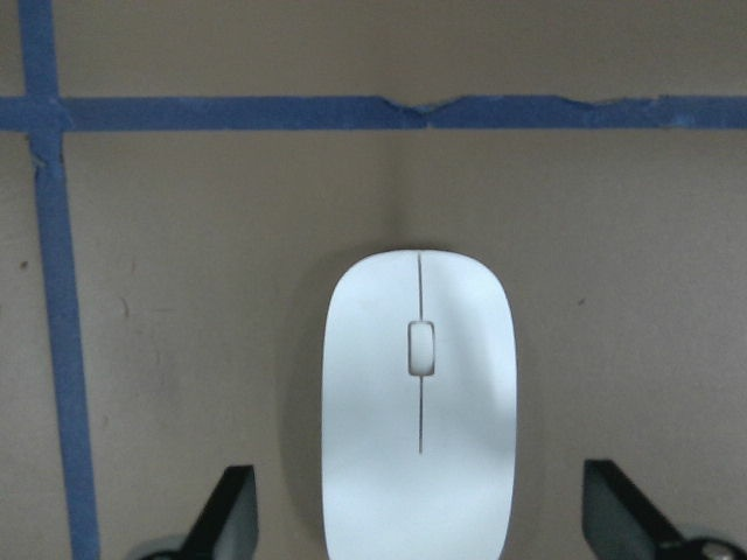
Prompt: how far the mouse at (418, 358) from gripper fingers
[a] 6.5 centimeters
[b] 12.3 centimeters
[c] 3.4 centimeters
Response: c

